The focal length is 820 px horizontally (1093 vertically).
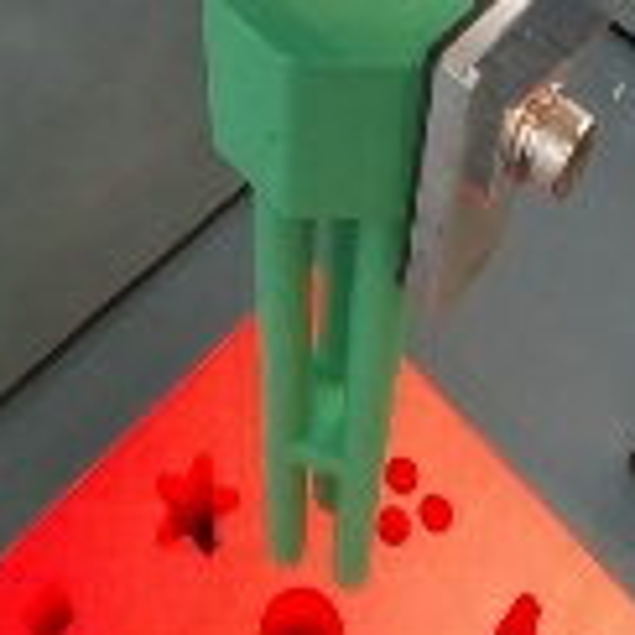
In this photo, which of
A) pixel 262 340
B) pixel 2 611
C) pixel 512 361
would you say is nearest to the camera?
pixel 262 340

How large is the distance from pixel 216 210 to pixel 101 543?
0.659ft

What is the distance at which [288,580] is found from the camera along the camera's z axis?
13.54 inches

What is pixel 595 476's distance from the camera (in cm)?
43.3

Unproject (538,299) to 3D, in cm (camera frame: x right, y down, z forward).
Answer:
(13.1, -0.8, 48.7)

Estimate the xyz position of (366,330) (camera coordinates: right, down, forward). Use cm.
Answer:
(1.0, 0.2, 16.6)

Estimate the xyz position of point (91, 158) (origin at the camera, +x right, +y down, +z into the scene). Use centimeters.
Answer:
(-12.3, -6.5, 44.2)

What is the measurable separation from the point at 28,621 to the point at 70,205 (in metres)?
0.17

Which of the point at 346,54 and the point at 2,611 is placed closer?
the point at 346,54

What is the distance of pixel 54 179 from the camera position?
0.43 m

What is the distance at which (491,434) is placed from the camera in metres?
0.44

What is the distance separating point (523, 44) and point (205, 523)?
0.32 m

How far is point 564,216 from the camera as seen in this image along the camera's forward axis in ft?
1.70

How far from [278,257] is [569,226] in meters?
0.39

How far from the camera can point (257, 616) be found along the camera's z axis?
0.34m

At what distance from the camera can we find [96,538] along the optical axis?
0.35 m

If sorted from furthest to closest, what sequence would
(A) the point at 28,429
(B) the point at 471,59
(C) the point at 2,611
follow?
(A) the point at 28,429
(C) the point at 2,611
(B) the point at 471,59

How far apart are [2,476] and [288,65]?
0.34 m

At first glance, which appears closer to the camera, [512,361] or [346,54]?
[346,54]

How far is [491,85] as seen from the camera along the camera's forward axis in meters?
0.10

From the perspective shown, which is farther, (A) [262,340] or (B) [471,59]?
(A) [262,340]

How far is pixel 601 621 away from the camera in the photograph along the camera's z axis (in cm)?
34.3

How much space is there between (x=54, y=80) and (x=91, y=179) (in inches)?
1.75
